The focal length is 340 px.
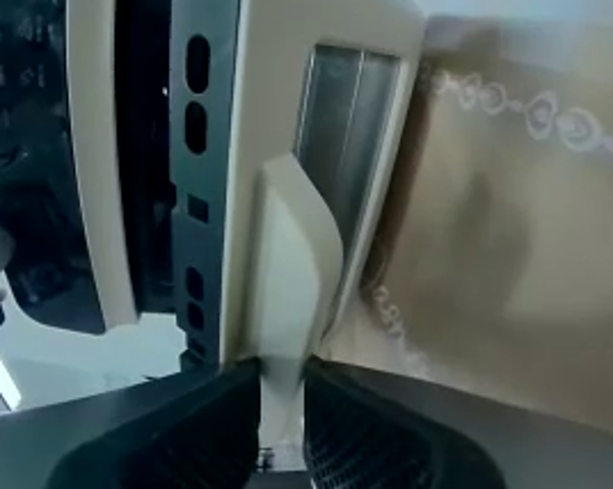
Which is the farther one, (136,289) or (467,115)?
(136,289)

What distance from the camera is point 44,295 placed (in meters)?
0.21

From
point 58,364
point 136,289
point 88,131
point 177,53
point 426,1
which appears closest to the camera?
point 177,53

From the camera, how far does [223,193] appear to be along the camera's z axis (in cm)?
9.2

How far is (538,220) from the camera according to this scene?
4.72 inches

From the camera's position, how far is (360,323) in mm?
287

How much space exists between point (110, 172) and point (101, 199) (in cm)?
1.8

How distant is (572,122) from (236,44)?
4.53 inches

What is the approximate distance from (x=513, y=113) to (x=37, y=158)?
24.1cm

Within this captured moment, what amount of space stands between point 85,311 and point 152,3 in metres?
0.21

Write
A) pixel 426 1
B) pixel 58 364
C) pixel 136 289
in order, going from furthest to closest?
pixel 58 364, pixel 136 289, pixel 426 1

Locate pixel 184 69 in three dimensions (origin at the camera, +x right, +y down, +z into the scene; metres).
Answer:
(-0.033, -0.046, 0.082)

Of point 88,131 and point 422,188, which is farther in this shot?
point 422,188

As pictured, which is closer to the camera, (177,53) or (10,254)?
(177,53)

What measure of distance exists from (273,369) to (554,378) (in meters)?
0.10

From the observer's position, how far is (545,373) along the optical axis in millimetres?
114

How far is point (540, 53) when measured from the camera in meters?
0.11

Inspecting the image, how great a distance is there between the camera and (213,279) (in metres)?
0.10

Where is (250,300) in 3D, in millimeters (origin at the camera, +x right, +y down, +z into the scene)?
(-17, 18, 107)

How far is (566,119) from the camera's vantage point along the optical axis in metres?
0.10

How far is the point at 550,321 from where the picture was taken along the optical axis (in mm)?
114

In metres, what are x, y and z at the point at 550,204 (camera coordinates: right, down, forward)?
(0.091, -0.012, 0.114)

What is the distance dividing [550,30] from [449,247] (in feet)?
0.36
